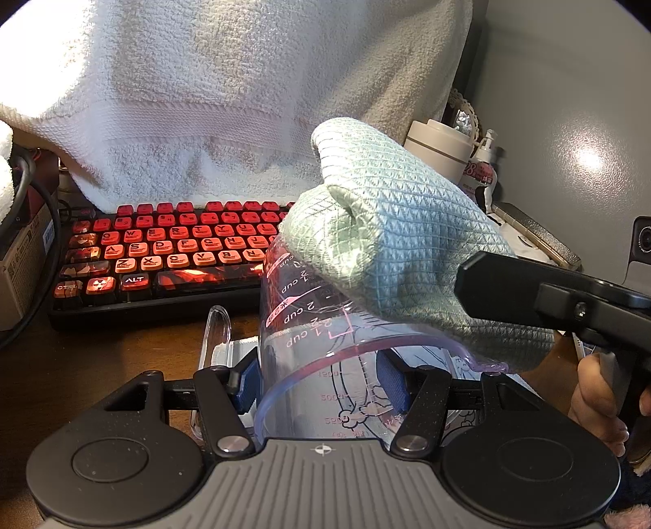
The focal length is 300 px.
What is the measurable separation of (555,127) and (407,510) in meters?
0.57

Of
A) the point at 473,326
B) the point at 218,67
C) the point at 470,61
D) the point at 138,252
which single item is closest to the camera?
the point at 473,326

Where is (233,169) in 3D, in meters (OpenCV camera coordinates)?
(-0.092, -0.105, 0.275)

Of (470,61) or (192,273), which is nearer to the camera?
(192,273)

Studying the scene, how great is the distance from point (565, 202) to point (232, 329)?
53.1 cm

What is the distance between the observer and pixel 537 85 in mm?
345

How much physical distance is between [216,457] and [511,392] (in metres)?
0.09

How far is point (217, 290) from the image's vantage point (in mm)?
176

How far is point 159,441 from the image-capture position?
53 millimetres

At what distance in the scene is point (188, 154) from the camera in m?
0.24

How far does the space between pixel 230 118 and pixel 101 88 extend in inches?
5.01

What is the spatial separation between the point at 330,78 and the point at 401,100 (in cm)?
10.8

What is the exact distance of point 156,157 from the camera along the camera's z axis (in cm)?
22.1

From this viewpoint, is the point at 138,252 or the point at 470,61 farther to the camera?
the point at 470,61

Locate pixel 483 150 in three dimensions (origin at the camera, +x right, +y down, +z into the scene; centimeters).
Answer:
(26.8, -20.9, 42.3)

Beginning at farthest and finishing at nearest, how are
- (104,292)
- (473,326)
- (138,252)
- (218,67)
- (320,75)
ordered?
(320,75) > (218,67) > (138,252) > (104,292) > (473,326)

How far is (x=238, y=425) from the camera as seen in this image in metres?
0.07

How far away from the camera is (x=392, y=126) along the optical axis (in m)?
0.34

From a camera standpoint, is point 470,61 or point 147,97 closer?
point 147,97

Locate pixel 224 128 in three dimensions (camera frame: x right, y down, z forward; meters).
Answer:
(-0.094, -0.136, 0.245)

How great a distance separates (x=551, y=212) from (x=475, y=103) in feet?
0.83

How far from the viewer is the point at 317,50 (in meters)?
0.24

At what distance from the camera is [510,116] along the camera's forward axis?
0.41m
